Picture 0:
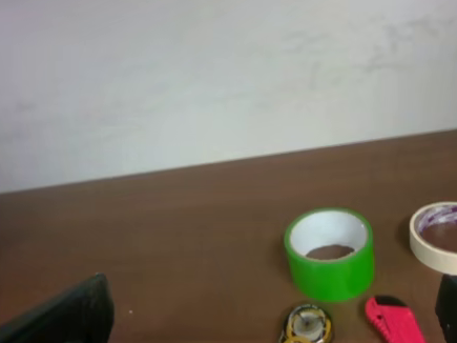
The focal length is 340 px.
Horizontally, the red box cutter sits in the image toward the right.
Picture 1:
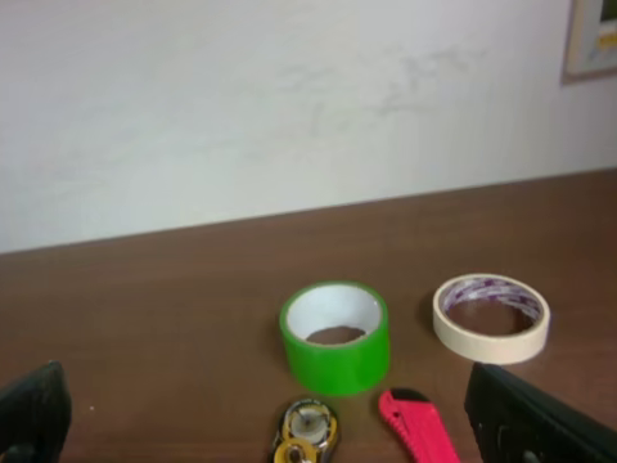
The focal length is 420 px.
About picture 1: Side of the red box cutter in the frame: right.
